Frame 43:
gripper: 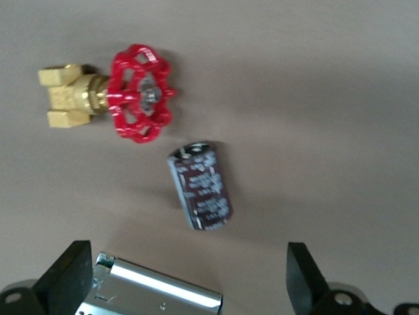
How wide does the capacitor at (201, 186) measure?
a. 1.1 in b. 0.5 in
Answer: a
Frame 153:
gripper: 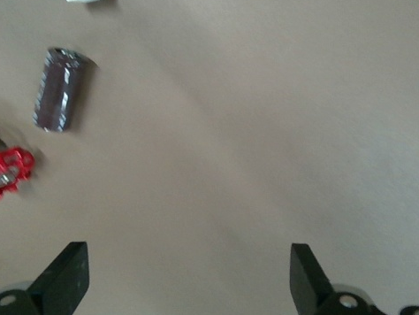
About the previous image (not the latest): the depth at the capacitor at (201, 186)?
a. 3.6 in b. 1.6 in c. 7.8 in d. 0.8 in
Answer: c
